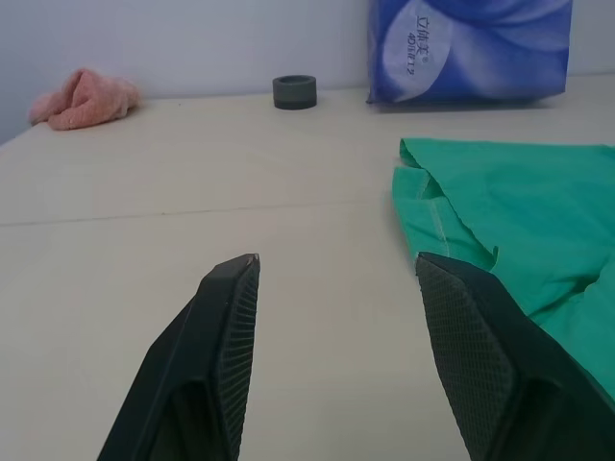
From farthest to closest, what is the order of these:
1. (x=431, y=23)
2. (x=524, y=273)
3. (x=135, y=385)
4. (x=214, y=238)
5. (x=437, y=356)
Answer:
(x=431, y=23) → (x=214, y=238) → (x=524, y=273) → (x=437, y=356) → (x=135, y=385)

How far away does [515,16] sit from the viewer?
1.524ft

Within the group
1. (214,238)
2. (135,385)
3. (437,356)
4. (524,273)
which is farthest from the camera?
(214,238)

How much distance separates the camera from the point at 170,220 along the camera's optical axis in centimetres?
28.3

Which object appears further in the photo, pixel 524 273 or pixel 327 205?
pixel 327 205

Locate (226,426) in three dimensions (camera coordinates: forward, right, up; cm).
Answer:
(6.4, -1.4, -3.3)

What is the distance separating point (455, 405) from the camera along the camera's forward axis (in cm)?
7.9

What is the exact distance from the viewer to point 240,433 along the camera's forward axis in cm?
7.3

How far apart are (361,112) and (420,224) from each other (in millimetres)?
313

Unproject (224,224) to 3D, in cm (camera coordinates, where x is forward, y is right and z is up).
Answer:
(27.4, -6.1, 0.6)

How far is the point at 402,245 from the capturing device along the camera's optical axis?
24.0 cm

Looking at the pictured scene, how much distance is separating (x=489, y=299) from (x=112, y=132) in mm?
525

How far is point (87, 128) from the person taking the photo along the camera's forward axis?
1.665ft

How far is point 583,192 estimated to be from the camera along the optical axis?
0.27 metres

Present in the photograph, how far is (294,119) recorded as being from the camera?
496 millimetres

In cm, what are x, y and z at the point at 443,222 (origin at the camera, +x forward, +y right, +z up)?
(24.5, 8.6, 0.7)

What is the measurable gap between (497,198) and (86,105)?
0.52 m

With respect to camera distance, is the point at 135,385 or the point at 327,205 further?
the point at 327,205

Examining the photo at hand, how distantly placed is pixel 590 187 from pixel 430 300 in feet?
0.88

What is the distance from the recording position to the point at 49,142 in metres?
0.46

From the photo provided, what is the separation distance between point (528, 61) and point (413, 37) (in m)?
0.15

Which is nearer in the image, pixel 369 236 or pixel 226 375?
pixel 226 375

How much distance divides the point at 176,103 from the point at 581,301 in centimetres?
58.1
